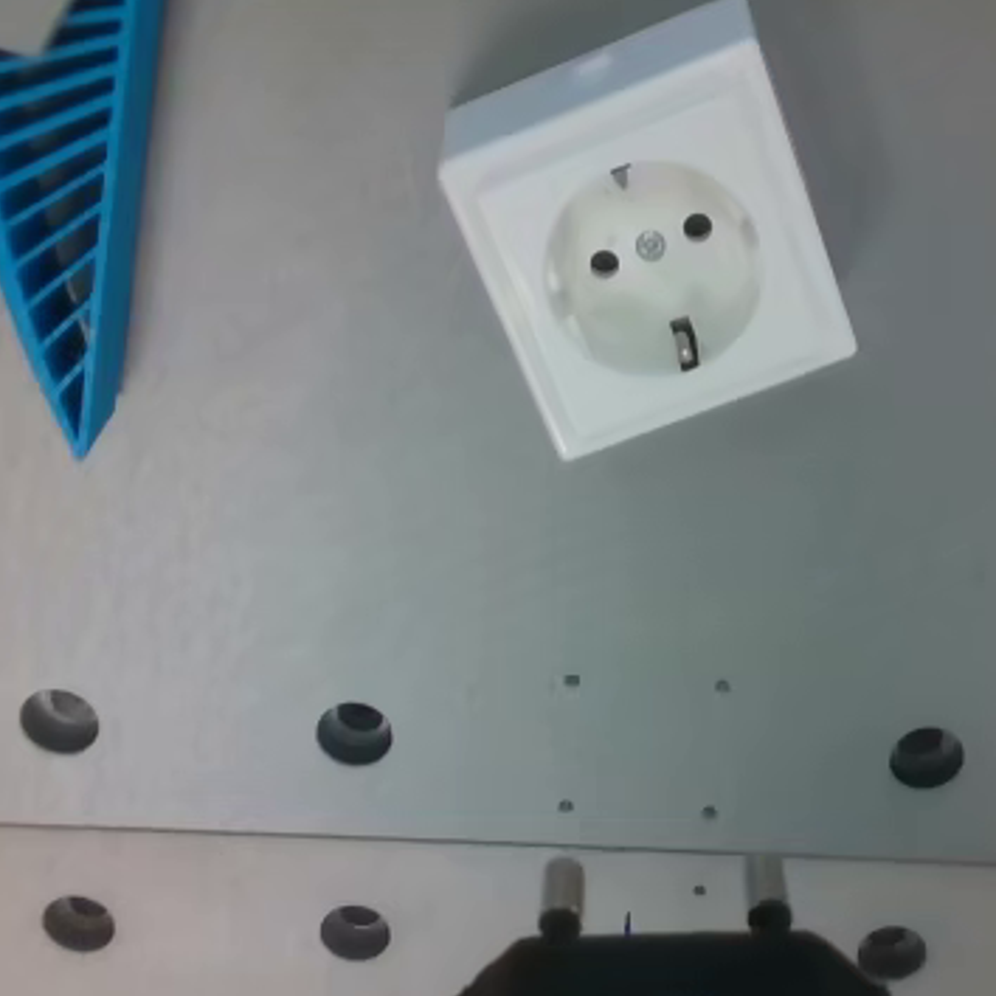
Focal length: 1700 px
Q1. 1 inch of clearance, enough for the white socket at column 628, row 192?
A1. No.

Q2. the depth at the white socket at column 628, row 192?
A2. 12.2 inches.

